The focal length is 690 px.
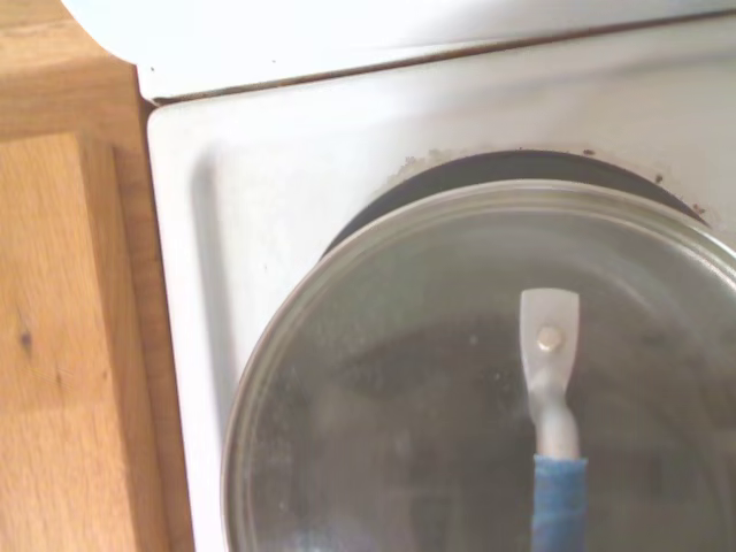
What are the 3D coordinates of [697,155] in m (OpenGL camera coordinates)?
(0.124, 0.048, -0.270)

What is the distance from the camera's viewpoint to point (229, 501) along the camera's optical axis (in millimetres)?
197

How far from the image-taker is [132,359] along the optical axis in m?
0.291

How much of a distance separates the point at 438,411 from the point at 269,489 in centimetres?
5.4

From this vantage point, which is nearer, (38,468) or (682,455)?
(682,455)

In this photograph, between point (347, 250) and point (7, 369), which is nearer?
point (347, 250)

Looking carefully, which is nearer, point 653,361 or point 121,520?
point 653,361

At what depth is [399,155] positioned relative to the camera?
11.05 inches

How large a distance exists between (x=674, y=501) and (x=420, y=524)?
7.1cm

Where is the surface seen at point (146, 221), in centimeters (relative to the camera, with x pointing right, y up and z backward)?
(-9.8, 2.5, -29.3)

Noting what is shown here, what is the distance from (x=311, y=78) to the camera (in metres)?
0.284

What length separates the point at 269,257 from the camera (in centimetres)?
28.7

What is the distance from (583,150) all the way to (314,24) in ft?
0.375

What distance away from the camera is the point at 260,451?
0.649 ft

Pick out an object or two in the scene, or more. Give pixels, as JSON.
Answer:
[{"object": "lid handle", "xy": [551, 344]}]

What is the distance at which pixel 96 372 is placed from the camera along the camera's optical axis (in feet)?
0.924

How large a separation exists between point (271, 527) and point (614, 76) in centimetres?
20.8

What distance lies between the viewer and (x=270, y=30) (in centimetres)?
25.3
